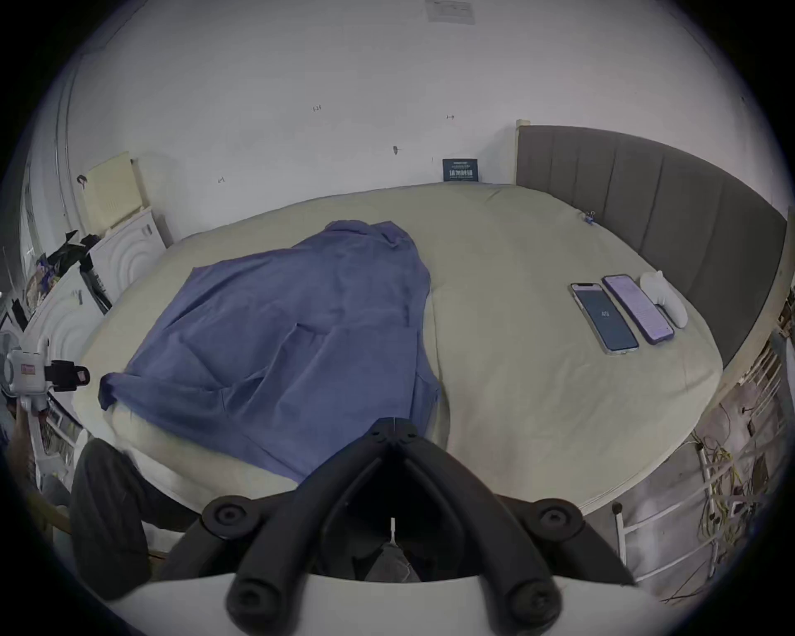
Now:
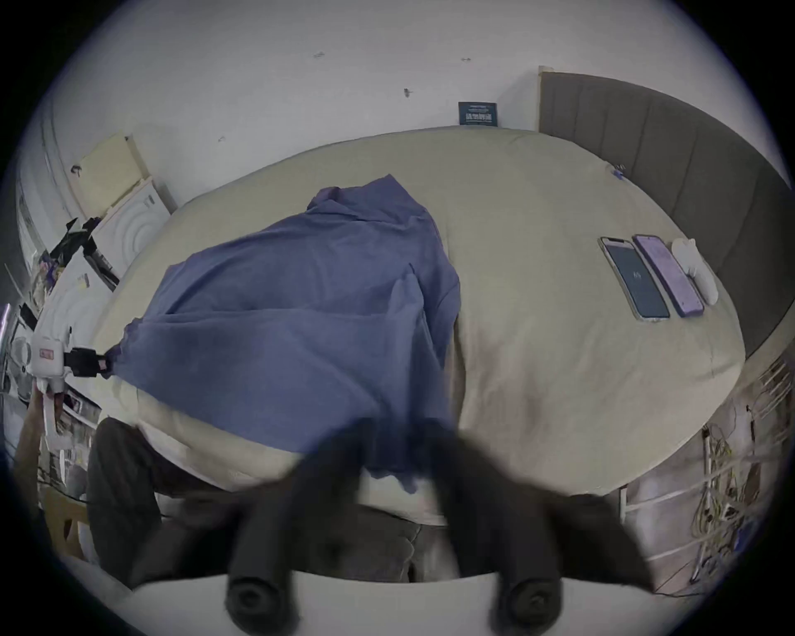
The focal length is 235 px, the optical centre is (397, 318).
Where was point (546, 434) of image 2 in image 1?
[526, 461]
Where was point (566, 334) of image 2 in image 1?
[539, 372]
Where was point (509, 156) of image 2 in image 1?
[487, 212]
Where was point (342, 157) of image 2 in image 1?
[334, 211]
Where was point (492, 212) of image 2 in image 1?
[470, 267]
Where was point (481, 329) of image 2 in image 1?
[461, 373]
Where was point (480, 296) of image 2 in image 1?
[460, 343]
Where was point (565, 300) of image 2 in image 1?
[537, 342]
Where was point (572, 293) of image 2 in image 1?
[544, 336]
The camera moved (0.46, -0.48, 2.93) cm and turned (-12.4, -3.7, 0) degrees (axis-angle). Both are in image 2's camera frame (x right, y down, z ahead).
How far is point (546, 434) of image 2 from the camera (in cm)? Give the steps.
Same point in image 1: (526, 461)
Lens distortion: too large to triangulate
Estimated depth ≈ 15.1 cm
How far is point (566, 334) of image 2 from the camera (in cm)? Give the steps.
Same point in image 1: (539, 372)
Lens distortion: too large to triangulate
Estimated depth ≈ 19.3 cm
